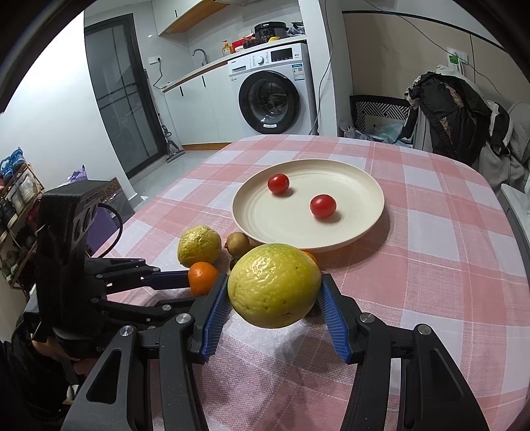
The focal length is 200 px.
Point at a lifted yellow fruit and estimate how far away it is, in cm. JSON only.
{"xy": [274, 285], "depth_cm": 9.0}
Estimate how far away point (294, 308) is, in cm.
9.2
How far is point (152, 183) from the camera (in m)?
1.69
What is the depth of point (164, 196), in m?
0.38
